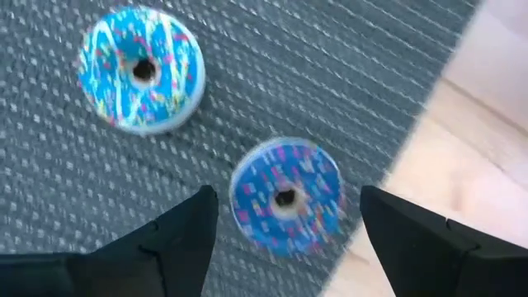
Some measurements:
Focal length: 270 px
[request] Please say if the small blue donut seen at (142, 67) is on the left or right of the tool. Use a full sentence.
[reply] In the photo, the small blue donut seen at (142, 67) is found to the left of the gripper.
[request] How much reach is still needed along the approach axis to get level with the small blue donut seen at (142, 67), in cm? Use a full sentence.
[reply] In the pointing direction, the distance still to close between the jaws and the small blue donut seen at (142, 67) is 1.5 cm.
